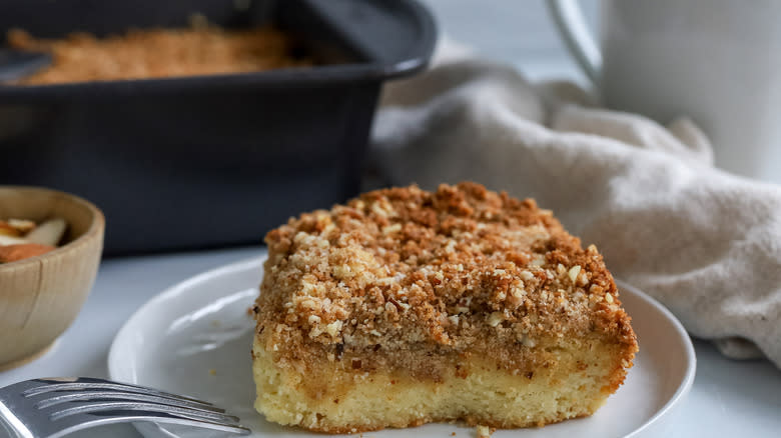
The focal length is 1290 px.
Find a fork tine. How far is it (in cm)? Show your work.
Pixel: (116, 397)
Edge pixels: (38, 401), (224, 411)
Apparent size = √((224 - 38)² + (411 - 401)²) = 186 px
Actual size ≈ 4.1 cm
Depth = focal length · actual size / apparent size = 1290 · 4.1 / 186 = 28.4 cm
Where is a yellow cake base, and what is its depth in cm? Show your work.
Pixel: (437, 399)
Edge pixels: (256, 399), (617, 384)
Apparent size = √((617 - 256)² + (399 - 384)²) = 361 px
Actual size ≈ 8.3 cm
Depth = focal length · actual size / apparent size = 1290 · 8.3 / 361 = 29.7 cm
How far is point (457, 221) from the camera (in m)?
0.329
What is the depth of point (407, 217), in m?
0.336
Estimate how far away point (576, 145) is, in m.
0.384
